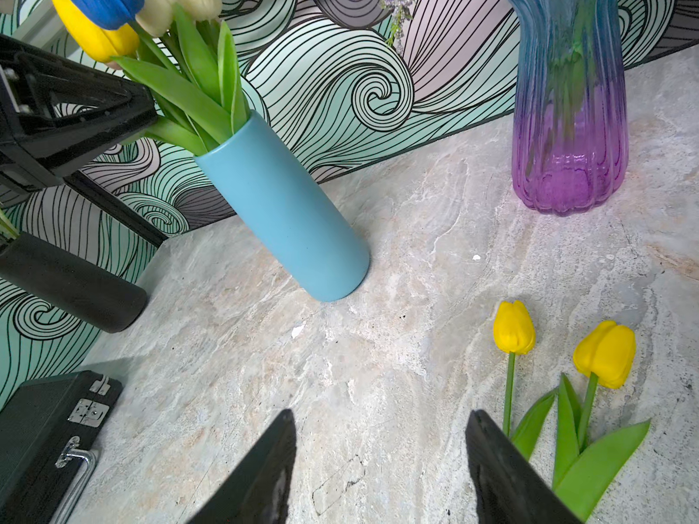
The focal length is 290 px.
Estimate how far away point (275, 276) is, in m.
0.499
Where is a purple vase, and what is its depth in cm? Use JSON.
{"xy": [572, 132], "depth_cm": 26.4}
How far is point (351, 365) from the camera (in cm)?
33.8
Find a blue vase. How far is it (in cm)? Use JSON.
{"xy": [266, 184], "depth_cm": 28.4}
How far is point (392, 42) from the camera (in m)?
0.459
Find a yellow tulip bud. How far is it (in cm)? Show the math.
Position in the image: (603, 355)
Opposite edges: (595, 374), (620, 325)
Apparent span = √((620 − 595)² + (374 − 325)²) = 55 px
True span ≈ 4.0 cm
Depth = focal length × true span / apparent span = 290 × 4.0 / 55 = 21.1 cm
